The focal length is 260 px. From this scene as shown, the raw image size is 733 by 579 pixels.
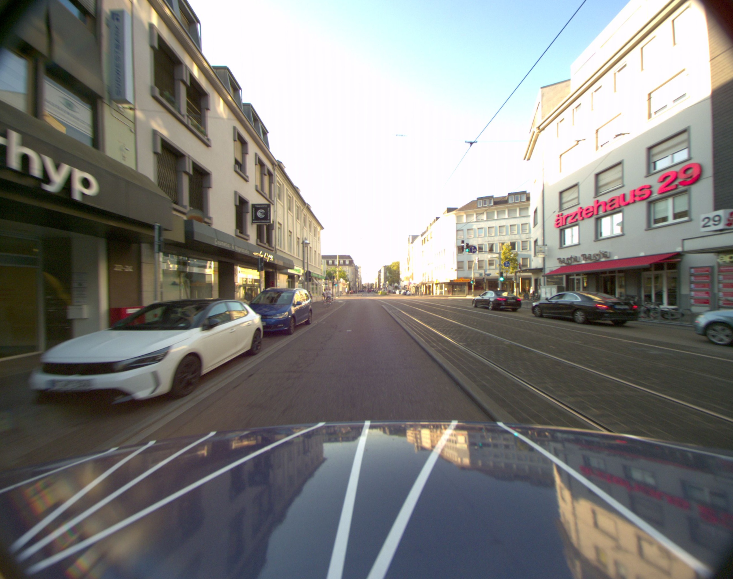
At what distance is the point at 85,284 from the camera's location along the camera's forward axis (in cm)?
663

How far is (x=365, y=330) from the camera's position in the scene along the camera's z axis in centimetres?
1056

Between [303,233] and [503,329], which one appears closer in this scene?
[503,329]

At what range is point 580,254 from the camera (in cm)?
1956

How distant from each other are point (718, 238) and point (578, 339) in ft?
31.2

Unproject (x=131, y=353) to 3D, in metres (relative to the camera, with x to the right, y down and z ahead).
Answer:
(-3.28, 0.85, 3.57)

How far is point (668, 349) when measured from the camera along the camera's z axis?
6.41 meters

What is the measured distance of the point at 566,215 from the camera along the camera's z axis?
20.9m

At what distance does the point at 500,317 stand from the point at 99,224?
50.1 feet

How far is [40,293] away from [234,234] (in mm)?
7517

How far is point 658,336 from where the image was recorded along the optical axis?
8.85 meters

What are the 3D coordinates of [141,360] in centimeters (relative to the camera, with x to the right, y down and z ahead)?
(-300, 91, 341)

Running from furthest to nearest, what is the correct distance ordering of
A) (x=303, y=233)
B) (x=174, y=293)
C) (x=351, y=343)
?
1. (x=303, y=233)
2. (x=174, y=293)
3. (x=351, y=343)

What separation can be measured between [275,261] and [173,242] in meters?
7.85

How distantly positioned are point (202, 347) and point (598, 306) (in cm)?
1334

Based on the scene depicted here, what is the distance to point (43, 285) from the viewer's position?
6.63 meters

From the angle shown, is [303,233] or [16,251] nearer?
[16,251]

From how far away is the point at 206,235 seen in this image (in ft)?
28.8

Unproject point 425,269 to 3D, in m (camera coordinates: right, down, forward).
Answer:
(16.03, -6.42, 71.34)

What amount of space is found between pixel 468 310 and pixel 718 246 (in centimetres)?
1101

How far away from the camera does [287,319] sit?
29.5 ft

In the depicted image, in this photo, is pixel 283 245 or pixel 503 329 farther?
pixel 283 245

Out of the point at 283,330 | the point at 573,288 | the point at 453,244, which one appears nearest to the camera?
the point at 283,330
